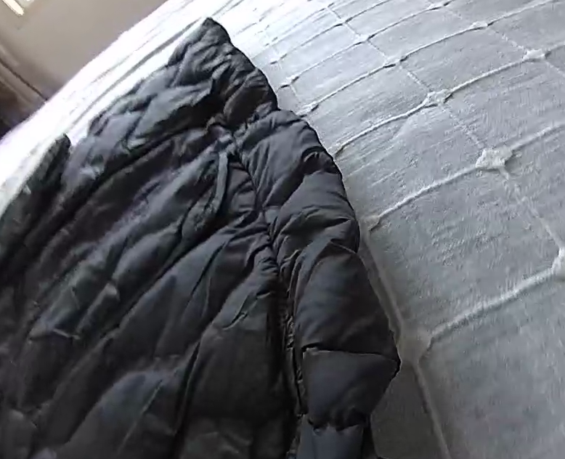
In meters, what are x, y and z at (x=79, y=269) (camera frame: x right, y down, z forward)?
(-0.138, 0.022, 0.280)

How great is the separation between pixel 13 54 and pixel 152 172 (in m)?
2.53

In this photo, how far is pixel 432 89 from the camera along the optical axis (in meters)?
0.26

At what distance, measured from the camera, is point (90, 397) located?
0.21 meters

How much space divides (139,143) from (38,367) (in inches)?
7.64

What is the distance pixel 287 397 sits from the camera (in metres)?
0.16

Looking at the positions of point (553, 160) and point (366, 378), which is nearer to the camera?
point (366, 378)

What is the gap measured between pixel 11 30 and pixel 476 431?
9.197ft

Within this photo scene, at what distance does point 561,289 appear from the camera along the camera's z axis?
0.443ft

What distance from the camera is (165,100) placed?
1.263 ft

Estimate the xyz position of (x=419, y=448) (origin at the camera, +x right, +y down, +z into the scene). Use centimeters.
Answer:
(4.5, 7.2, 13.0)

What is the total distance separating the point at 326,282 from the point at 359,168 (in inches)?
4.32

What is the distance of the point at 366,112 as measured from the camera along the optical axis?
0.28m

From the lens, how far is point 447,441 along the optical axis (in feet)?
0.41

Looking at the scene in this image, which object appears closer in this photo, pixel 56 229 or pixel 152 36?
pixel 56 229

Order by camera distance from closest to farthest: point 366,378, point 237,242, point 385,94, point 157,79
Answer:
point 366,378 < point 237,242 < point 385,94 < point 157,79

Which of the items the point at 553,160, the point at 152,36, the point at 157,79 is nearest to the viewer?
the point at 553,160

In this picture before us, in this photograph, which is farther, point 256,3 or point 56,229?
point 256,3

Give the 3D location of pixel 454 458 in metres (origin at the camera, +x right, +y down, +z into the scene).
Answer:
(0.054, 0.072, 0.121)

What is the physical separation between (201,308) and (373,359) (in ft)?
0.33

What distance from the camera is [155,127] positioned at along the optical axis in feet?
1.18

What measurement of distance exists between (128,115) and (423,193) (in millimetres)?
323

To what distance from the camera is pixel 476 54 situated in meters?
0.26
